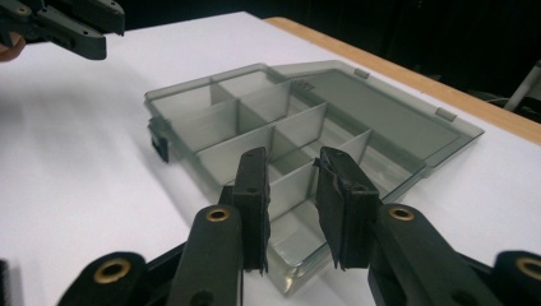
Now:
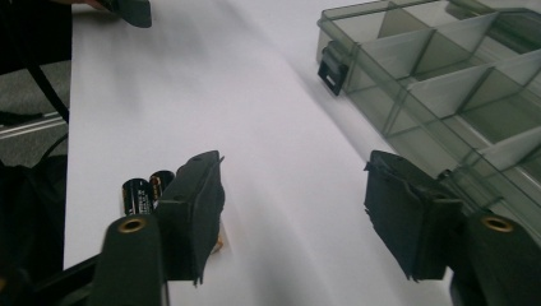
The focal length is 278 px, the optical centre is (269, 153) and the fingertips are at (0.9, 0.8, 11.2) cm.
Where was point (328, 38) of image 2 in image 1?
[150, 116]
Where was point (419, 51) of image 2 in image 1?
[234, 116]
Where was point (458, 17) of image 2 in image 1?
[275, 82]
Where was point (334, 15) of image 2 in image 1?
[159, 95]
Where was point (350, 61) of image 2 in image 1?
[166, 134]
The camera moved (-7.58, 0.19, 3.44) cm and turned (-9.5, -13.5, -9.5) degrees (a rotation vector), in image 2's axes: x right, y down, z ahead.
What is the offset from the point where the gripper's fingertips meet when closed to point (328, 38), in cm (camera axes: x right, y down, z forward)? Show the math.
Same point in image 1: (150, 116)
Lens distortion: small
Corrected for the turn = (150, 116) rotated by (9.5, 13.5, 9.5) degrees = (229, 58)
Parallax in x = 229 - 328 = -99 px
Pixels from centre = 229 - 269 = -40 px
Depth = (focal length · move right - pixels from centre · move ahead) / parallax = (278 · (-7.58) - (-40) · 3.44) / (-99) = (-2107.24 - (-137.6)) / (-99) = -1969.64 / (-99) = 19.9 cm
Right of the camera = (x - centre x) · depth / focal length = (328 - 269) · 19.9 / 278 = 4.2 cm
Down from the camera = (y - centre y) · depth / focal length = (38 - 153) · 19.9 / 278 = -8.2 cm
From the fingertips = (right, down, depth) - fingertips = (4.2, -8.2, 19.9) - (0.9, 0.8, 11.2) = (3.3, -9.0, 8.7) cm
Between the fingers? no
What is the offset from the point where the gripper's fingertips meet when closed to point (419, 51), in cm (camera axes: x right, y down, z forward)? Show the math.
Same point in image 1: (234, 116)
Lens distortion: small
Corrected for the turn = (234, 116) rotated by (9.5, 13.5, 9.5) degrees = (310, 68)
Parallax in x = 310 - 419 = -109 px
Pixels from centre = 310 - 269 = 41 px
Depth = (focal length · move right - pixels from centre · move ahead) / parallax = (278 · (-7.58) - 41 · 3.44) / (-109) = (-2107.24 - 141.04) / (-109) = -2248.28 / (-109) = 20.6 cm
Right of the camera ≈ 11.2 cm
Down from the camera ≈ -7.7 cm
From the fingertips = (right, down, depth) - fingertips = (11.2, -7.7, 20.6) - (0.9, 0.8, 11.2) = (10.3, -8.5, 9.4) cm
Between the fingers? no
